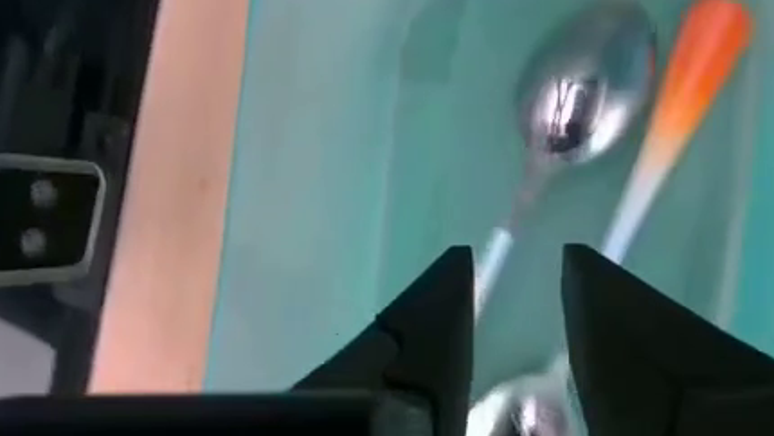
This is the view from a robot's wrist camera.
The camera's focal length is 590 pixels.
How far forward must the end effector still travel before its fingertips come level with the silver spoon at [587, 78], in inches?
3.0
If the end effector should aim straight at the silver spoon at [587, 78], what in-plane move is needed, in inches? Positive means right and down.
[1.0, -0.8]
